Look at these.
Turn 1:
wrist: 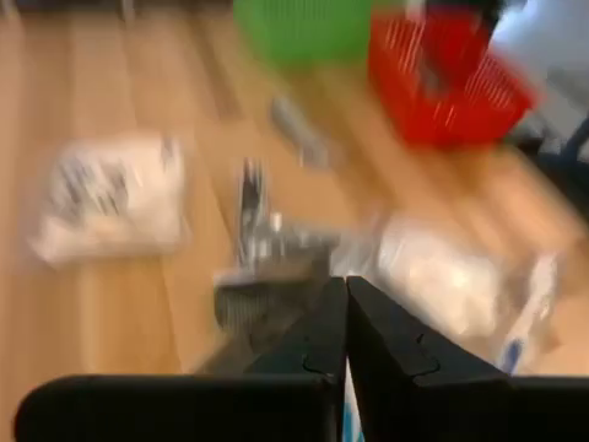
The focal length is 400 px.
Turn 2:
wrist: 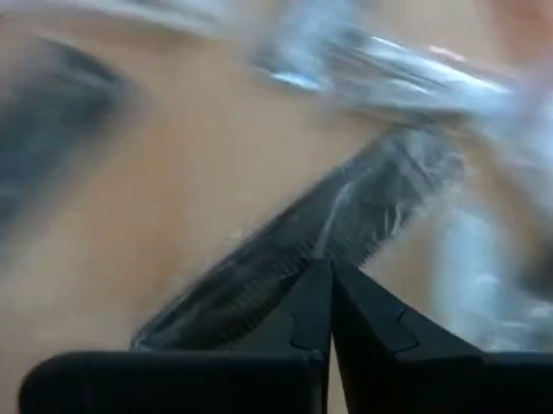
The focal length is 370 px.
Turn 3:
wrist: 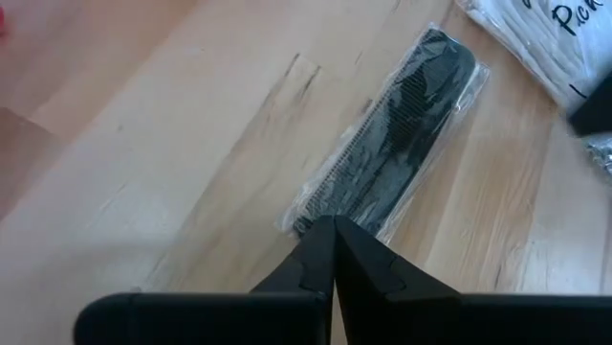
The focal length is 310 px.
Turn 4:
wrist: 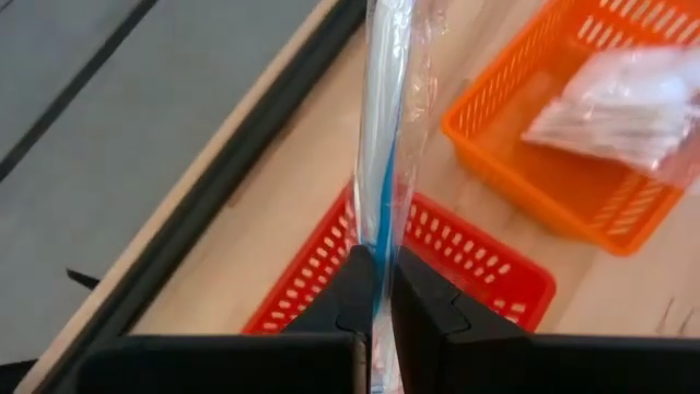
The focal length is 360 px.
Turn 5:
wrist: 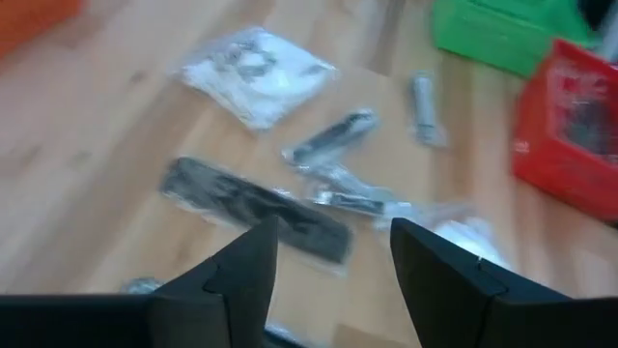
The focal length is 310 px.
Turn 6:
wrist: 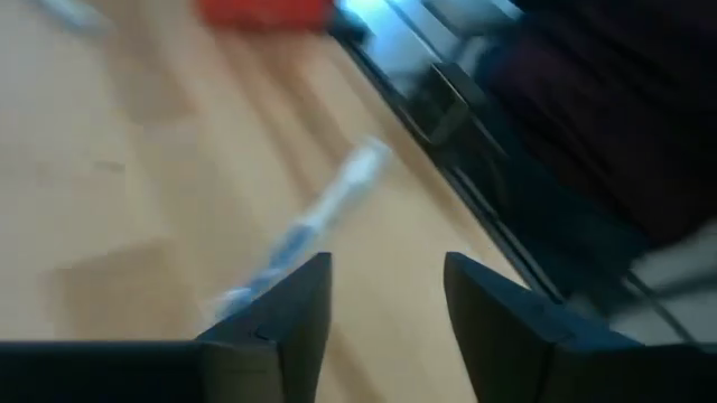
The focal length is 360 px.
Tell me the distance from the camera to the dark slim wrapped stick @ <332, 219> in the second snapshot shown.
4.7 inches
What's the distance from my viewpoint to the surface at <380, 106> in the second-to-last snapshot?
11.0 inches
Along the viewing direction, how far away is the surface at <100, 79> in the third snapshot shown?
3.4 inches
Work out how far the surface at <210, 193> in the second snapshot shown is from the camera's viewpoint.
4.5 inches
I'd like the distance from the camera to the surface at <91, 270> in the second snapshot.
4.1 inches
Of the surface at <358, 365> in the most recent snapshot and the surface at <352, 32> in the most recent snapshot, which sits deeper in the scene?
The surface at <352, 32> in the most recent snapshot
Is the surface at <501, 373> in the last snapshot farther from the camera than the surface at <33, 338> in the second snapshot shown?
No
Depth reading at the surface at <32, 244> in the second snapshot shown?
4.0 inches
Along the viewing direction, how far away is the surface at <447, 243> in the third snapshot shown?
4.1 inches
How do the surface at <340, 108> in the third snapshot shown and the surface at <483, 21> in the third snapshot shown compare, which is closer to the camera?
The surface at <340, 108> in the third snapshot shown
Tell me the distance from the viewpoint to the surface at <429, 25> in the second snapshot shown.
5.9 inches
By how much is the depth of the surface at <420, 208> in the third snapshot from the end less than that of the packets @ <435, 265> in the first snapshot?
1.7 inches
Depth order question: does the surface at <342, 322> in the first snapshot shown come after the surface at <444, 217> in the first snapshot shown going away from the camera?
No
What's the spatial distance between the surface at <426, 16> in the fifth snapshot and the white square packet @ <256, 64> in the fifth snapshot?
9.9 inches
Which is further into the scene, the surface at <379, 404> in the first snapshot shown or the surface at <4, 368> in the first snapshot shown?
The surface at <4, 368> in the first snapshot shown
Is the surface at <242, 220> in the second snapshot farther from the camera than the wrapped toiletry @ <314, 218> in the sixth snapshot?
No
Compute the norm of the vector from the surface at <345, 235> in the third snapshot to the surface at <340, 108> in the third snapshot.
1.6 inches
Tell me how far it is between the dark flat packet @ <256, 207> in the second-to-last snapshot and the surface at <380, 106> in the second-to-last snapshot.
5.9 inches
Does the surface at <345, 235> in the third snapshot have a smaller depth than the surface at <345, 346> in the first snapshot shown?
No
